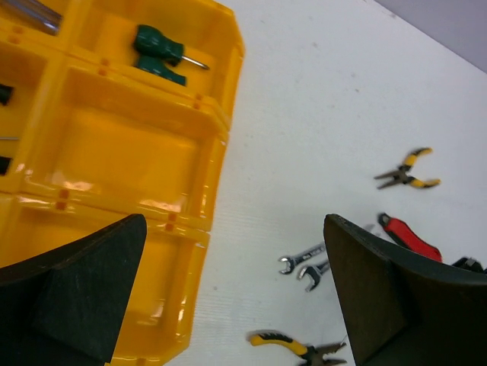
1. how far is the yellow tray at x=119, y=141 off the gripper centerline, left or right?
Left 13.4 centimetres
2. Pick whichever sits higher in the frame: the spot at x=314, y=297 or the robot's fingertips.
The robot's fingertips
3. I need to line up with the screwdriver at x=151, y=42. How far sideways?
Left 9.8 centimetres
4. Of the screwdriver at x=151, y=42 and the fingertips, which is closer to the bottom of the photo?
The fingertips
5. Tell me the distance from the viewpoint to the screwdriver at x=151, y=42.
32.6 centimetres
